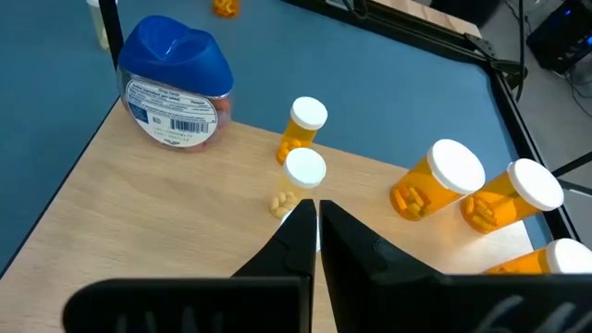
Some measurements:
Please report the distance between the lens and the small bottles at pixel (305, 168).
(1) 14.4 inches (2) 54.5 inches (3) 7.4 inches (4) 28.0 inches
(3)

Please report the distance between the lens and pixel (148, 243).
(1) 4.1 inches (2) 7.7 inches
(2)

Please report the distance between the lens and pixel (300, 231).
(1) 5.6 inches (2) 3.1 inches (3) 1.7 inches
(2)

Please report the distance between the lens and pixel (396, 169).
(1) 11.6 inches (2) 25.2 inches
(1)

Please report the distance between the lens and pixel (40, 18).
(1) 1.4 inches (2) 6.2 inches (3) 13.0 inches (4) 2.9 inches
(3)

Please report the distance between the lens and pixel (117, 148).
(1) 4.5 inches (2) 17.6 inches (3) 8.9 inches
(3)

